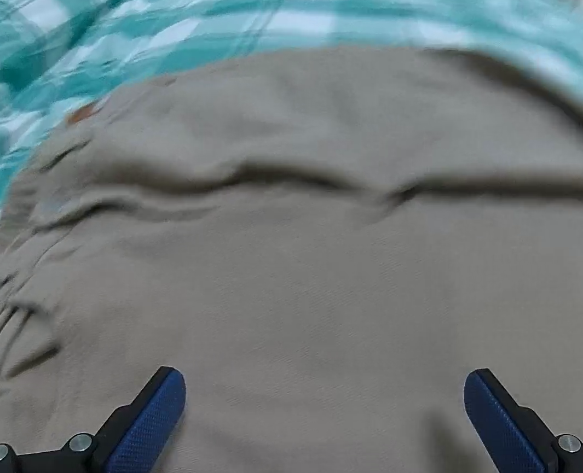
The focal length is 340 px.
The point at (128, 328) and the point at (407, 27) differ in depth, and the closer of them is the point at (128, 328).
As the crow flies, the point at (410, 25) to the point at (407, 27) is 1.3 centimeters.
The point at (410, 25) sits 35.9 centimeters from the camera.
